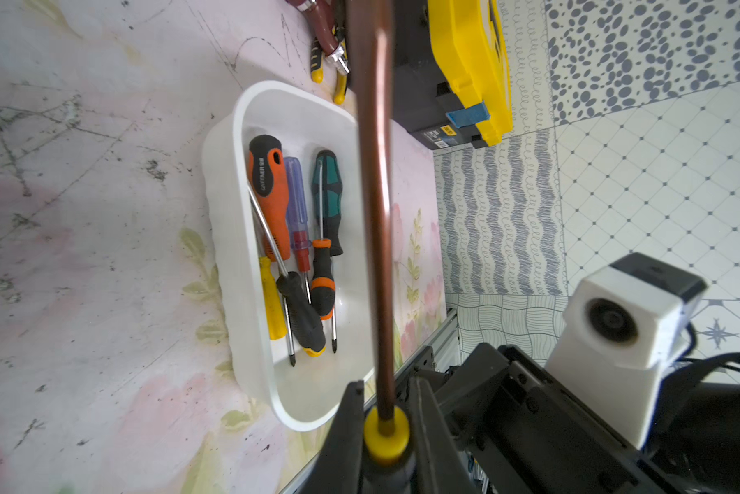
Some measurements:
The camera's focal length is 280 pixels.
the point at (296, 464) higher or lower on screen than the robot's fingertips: lower
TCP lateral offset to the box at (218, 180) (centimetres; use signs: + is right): -11.5
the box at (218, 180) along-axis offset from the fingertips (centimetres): 12.7
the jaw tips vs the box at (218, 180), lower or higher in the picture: lower
